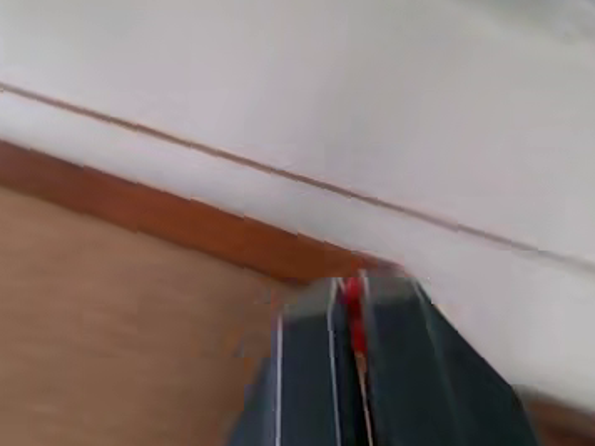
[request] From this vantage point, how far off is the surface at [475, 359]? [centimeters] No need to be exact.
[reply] around 7 cm
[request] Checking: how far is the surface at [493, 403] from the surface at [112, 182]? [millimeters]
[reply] around 176 mm
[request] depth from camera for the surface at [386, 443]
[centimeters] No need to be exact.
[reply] around 6 cm
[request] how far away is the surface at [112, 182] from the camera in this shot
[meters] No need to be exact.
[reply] around 0.22 m
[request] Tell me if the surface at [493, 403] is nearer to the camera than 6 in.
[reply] yes
